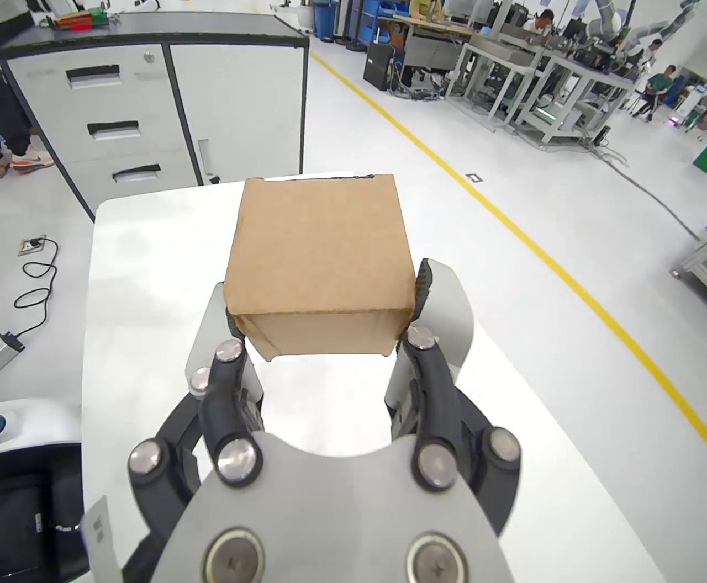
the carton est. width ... 73 mm
